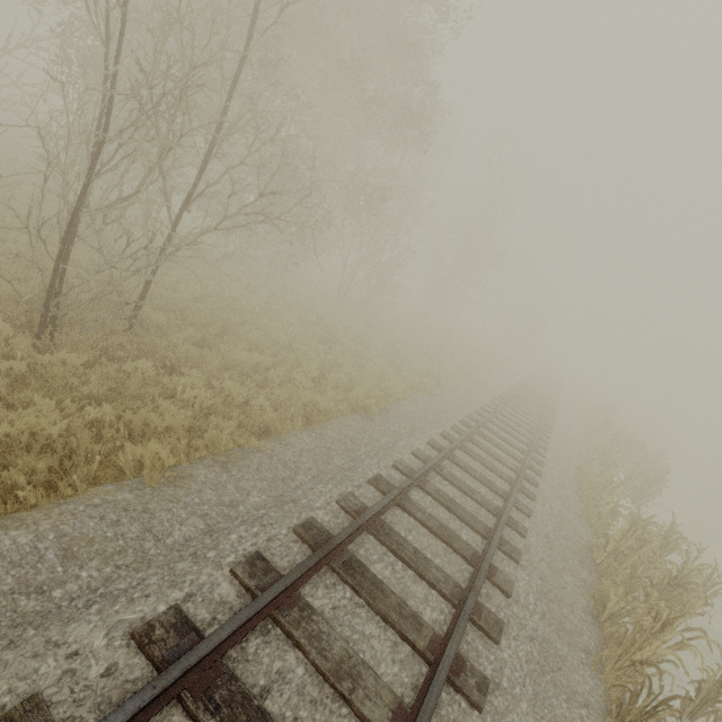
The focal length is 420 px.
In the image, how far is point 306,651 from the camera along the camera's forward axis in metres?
3.72

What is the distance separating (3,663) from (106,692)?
0.66 metres

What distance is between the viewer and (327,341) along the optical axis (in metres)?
14.5

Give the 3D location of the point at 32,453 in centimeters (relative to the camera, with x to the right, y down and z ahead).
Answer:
(-362, 101, 472)

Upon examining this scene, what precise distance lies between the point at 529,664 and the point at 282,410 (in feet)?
17.7

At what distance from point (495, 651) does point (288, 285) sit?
53.8 ft

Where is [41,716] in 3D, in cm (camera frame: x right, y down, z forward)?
(-186, 207, 258)

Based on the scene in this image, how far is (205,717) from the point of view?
2.96 meters

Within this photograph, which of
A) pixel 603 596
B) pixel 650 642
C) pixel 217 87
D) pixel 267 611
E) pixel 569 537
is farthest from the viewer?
pixel 217 87

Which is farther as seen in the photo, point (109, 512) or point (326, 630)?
point (109, 512)

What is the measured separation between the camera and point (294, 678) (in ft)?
11.6

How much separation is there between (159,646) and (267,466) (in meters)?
2.98

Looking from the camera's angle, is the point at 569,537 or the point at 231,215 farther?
the point at 569,537

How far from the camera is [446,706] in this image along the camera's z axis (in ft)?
13.0

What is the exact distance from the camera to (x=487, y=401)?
53.9ft

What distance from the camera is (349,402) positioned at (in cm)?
1063

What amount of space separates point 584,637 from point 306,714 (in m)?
4.78

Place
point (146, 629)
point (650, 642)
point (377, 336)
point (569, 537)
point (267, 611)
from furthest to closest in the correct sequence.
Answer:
point (377, 336) → point (569, 537) → point (650, 642) → point (267, 611) → point (146, 629)

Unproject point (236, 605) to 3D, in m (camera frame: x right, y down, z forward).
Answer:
(-1.10, 2.16, 3.84)

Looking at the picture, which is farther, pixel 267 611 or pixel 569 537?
pixel 569 537

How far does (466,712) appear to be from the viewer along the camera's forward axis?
401cm

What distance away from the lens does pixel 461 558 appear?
20.1 feet

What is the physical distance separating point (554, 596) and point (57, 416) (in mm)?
7369
